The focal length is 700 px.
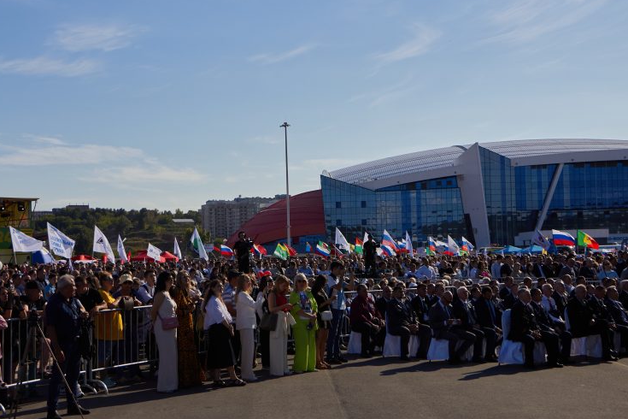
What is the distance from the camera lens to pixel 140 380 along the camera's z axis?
37.2 feet

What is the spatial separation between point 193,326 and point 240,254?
8.97 m

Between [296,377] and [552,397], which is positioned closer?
[552,397]

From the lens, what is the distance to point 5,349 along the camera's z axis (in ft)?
31.7

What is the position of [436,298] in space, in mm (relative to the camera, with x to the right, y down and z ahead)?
(2446, 1775, 14137)

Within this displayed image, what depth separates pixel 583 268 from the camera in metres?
23.2

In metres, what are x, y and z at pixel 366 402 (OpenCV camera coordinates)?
(0.68, 2.49, 9.07)

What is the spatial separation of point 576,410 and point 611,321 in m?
5.73

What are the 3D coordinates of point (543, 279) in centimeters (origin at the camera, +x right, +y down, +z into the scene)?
(597, 181, 1843)

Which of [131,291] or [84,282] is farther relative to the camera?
[131,291]

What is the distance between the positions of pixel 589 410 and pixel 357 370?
4.40 metres

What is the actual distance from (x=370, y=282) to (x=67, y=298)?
511 inches

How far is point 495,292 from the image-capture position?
1451cm

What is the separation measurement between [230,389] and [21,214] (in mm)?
46579

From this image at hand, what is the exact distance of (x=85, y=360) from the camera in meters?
10.0

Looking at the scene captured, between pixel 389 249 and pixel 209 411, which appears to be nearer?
pixel 209 411

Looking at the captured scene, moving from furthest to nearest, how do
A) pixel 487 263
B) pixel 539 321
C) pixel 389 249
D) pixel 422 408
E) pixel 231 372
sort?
pixel 389 249
pixel 487 263
pixel 539 321
pixel 231 372
pixel 422 408

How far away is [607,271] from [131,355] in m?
16.1

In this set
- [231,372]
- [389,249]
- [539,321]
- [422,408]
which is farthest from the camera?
[389,249]

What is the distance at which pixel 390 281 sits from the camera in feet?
62.6

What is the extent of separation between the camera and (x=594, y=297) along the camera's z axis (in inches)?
540

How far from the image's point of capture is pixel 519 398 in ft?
30.3

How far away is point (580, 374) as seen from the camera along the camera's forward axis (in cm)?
1124
